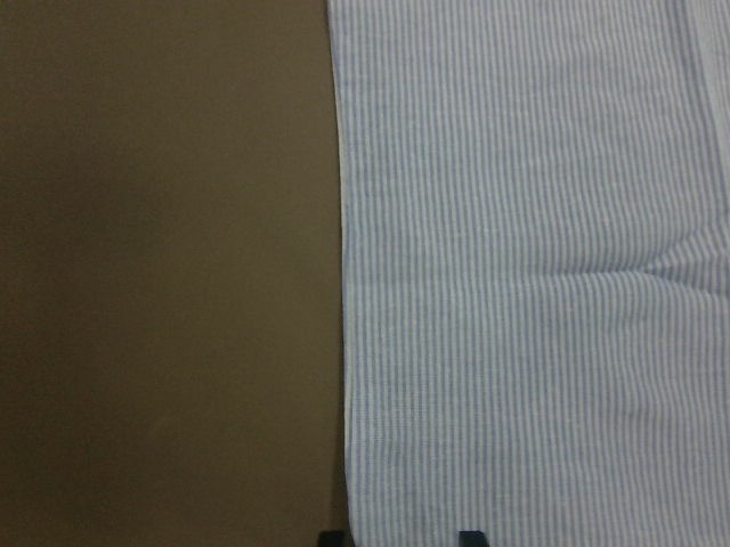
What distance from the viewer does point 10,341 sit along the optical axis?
15.9cm

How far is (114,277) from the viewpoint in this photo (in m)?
0.16

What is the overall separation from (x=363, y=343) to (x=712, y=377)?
0.12 meters

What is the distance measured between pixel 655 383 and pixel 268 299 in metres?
0.13

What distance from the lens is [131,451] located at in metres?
0.16

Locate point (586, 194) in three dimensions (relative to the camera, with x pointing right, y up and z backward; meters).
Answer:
(0.075, 0.028, -0.179)

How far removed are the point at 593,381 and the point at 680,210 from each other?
6.7 centimetres

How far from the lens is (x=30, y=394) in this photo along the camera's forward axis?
6.18 inches

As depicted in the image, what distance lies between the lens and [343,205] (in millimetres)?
174

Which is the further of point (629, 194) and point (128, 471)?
point (629, 194)

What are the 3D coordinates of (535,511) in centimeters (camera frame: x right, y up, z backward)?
(5.2, -7.2, -16.3)

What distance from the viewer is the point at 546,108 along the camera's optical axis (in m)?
0.18

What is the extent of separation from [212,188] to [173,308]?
40 millimetres

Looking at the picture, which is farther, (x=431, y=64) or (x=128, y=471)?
(x=431, y=64)

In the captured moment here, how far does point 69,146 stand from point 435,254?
12.3cm

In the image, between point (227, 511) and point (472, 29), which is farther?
point (472, 29)

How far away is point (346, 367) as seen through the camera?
0.544 feet

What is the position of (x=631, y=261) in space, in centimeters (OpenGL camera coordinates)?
(8.9, 0.5, -17.7)

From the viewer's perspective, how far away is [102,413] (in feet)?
0.52

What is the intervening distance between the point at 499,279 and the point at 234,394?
3.60 inches

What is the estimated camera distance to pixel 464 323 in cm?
17.0
